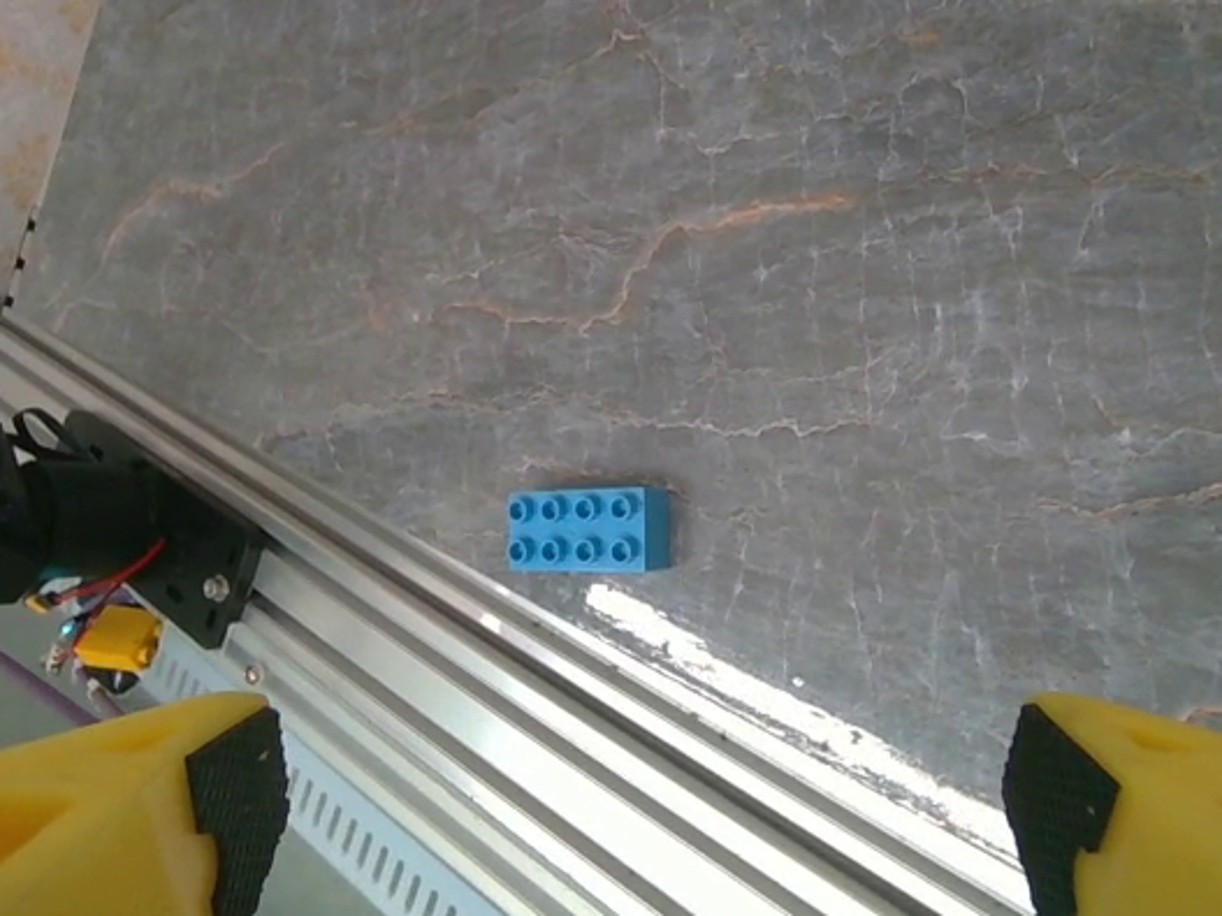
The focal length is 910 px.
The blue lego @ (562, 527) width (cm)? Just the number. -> 3.2
